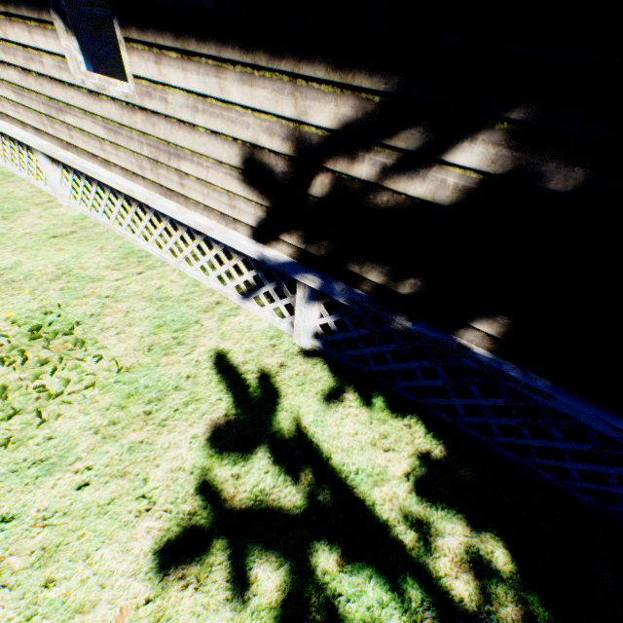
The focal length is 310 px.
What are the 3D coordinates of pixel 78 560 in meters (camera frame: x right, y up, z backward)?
(-1.51, -1.62, -2.02)

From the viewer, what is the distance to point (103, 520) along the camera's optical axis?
2.19 m

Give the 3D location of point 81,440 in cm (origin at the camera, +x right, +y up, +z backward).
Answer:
(-189, -106, -256)

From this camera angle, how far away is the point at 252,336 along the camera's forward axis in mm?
3541

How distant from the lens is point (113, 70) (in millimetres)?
4984

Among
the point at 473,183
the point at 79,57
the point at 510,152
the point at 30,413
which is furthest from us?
the point at 79,57

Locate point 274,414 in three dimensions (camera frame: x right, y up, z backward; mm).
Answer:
(-347, -950, -2881)

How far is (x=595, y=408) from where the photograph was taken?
6.36 ft

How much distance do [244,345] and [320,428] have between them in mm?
1239

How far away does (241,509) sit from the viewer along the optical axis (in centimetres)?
231

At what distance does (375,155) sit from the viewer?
75.5 inches

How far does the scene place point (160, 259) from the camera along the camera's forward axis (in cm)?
443

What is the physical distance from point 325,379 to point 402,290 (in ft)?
4.39

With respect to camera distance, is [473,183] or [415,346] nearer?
[473,183]

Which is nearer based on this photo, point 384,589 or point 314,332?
point 384,589

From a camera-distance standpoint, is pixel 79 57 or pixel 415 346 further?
pixel 79 57

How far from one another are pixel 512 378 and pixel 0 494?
12.1 ft

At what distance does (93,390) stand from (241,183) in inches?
91.7

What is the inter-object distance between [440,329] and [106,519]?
2752 millimetres

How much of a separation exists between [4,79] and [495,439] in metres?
7.13

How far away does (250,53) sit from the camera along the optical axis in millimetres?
2018

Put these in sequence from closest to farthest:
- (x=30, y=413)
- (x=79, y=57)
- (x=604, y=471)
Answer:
(x=604, y=471) < (x=30, y=413) < (x=79, y=57)

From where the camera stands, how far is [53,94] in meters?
3.62
